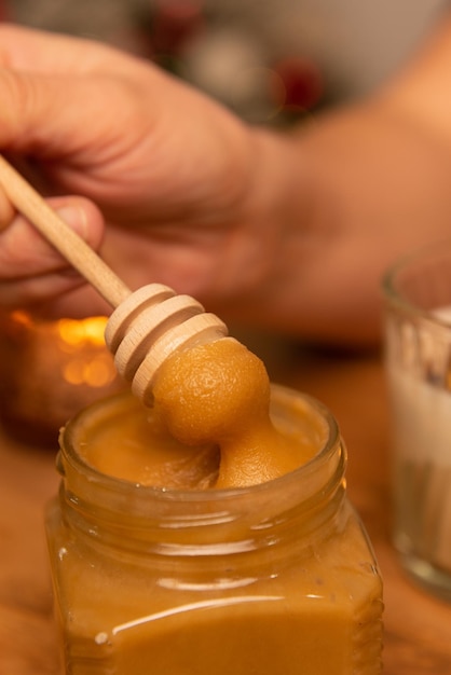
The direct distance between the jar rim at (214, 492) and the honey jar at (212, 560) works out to 1.6 cm.
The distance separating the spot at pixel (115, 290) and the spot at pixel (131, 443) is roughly 3.8 cm.
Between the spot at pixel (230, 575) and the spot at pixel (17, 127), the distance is 16.3 cm.
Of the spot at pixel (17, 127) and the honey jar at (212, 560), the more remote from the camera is the spot at pixel (17, 127).
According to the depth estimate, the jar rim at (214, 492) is 28.8 cm from the camera.
